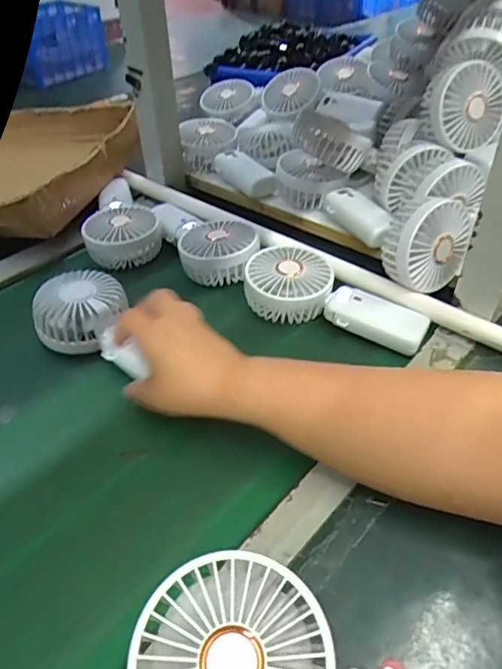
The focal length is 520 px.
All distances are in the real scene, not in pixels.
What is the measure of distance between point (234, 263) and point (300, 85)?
1.182 feet

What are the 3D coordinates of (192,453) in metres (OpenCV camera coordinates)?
(-0.045, 0.091, 0.399)

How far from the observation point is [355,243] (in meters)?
0.58

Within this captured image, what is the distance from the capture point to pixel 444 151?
54.1cm

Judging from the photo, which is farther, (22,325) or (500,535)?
(22,325)

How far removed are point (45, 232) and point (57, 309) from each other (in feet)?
0.49

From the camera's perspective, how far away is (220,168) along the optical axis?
0.66 metres

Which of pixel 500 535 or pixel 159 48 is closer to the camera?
pixel 500 535

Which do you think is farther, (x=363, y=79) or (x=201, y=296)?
(x=363, y=79)

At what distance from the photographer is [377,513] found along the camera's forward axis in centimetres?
34.8

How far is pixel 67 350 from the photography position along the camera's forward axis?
18.92 inches

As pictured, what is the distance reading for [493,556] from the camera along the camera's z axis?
32.4 cm

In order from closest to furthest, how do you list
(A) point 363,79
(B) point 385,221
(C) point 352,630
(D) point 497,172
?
(C) point 352,630 → (D) point 497,172 → (B) point 385,221 → (A) point 363,79

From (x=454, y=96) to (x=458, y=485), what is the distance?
40.4 cm

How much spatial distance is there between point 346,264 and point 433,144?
0.518ft

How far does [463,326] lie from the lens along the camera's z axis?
471mm

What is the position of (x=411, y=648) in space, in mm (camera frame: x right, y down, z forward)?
(90, 176, 292)

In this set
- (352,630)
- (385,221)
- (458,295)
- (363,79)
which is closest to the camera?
(352,630)

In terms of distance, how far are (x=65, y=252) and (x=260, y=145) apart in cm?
28.3

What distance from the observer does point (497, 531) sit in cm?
32.9

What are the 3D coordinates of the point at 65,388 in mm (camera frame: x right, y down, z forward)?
(-157, 46, 440)

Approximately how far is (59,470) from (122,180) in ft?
1.41

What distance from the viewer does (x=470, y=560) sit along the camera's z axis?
0.32m
